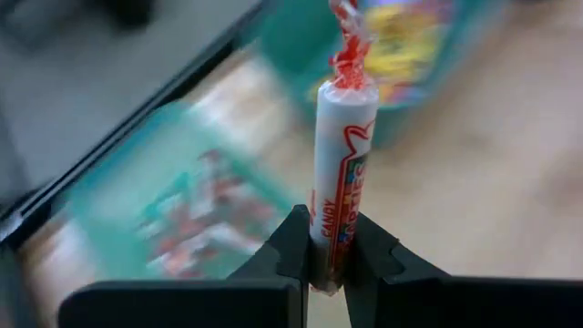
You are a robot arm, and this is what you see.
true distance the surface at [230, 260] to the candy stick located at [342, 197]	0.197 m
the surface at [506, 39] depth (from camera)	0.279 m
spatial distance the surface at [303, 255] to the surface at [220, 224]	0.203 m
the candy stick located at [342, 197] depth value	0.069 m
the surface at [352, 253] distance from lens	0.081 m
the surface at [245, 115] depth	0.315 m
the surface at [220, 224] camera range	0.259 m
the surface at [230, 260] z-depth	0.242 m
